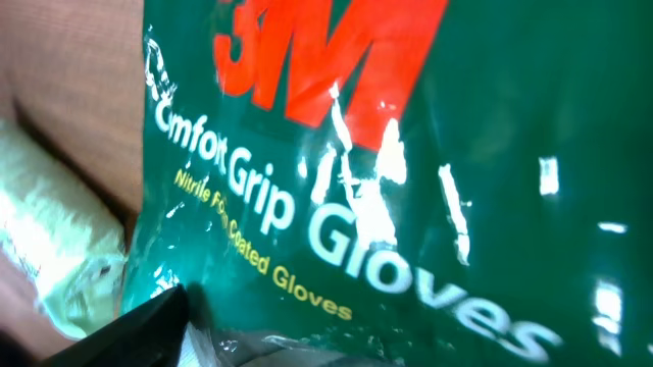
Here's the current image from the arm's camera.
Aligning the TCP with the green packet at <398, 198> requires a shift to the right.
